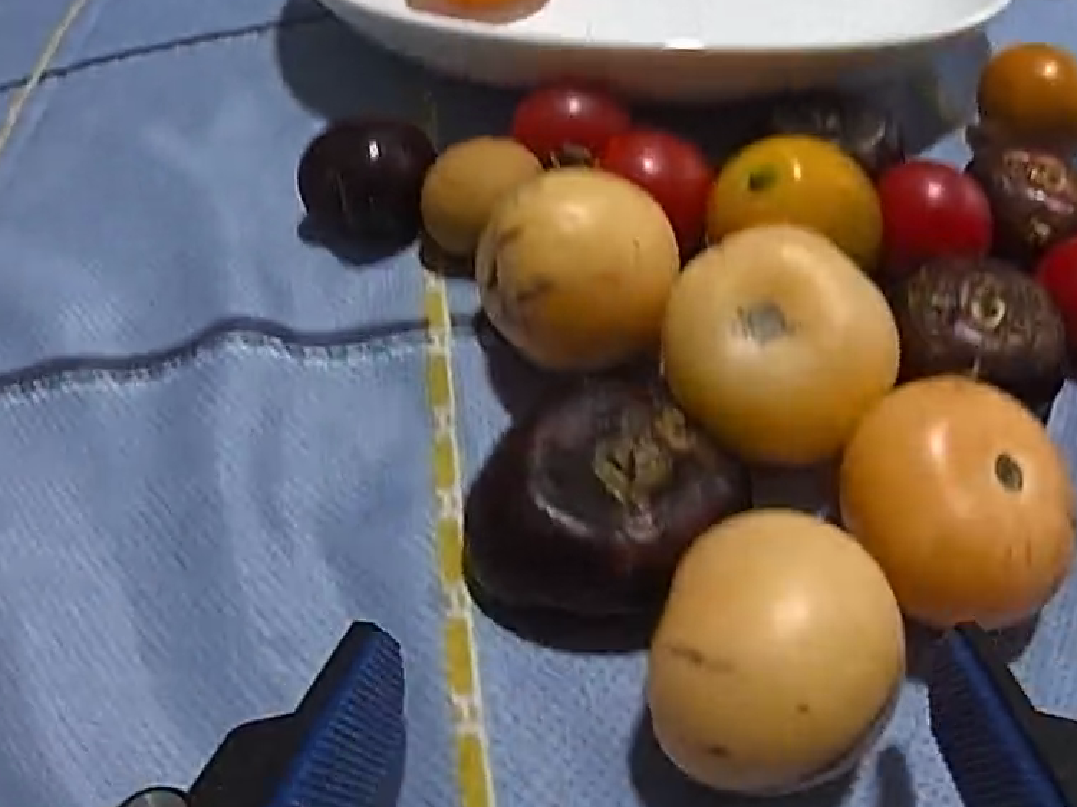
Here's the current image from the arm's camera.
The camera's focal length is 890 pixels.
For the pale yellow fruit @ (x=774, y=649) versus the white plate @ (x=822, y=0) in the camera frame, the vertical direction is down.
the pale yellow fruit @ (x=774, y=649) is the destination; in depth from the camera, the white plate @ (x=822, y=0) goes closer
For the pale yellow fruit @ (x=774, y=649) to be centred across the width of the image, it must move to the left.
To reach the horizontal middle of the picture, the white plate @ (x=822, y=0) must slide left.
